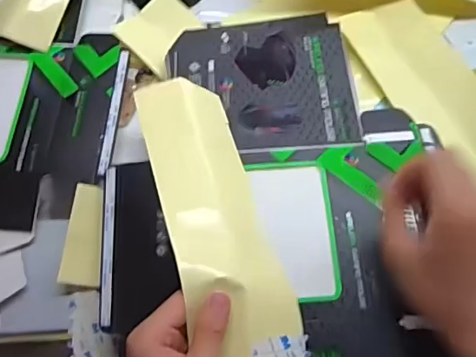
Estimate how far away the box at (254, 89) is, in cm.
52.2
